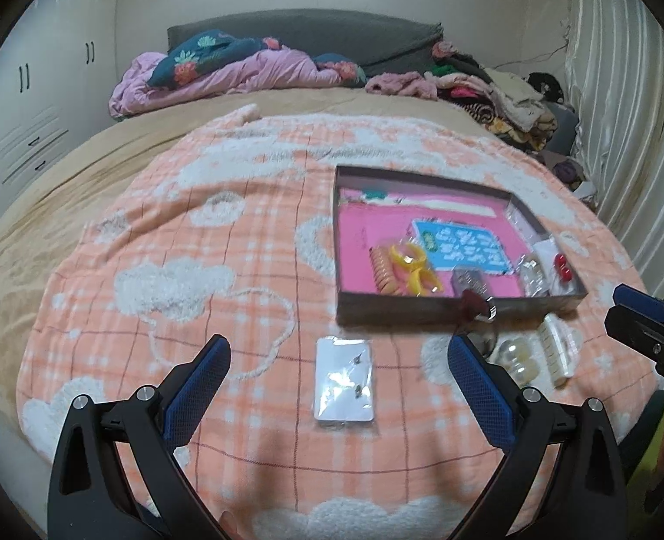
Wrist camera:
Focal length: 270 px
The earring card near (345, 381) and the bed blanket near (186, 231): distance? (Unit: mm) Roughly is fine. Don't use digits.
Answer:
Two hundred fifty-six millimetres.
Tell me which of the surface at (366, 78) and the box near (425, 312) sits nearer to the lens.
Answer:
The box near (425, 312).
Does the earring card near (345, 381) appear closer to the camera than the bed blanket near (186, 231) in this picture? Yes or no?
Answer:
Yes.
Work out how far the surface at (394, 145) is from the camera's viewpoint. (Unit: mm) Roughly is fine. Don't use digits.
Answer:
Five hundred fifty-one millimetres.
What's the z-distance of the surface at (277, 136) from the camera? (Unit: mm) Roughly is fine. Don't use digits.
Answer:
Five hundred forty millimetres.
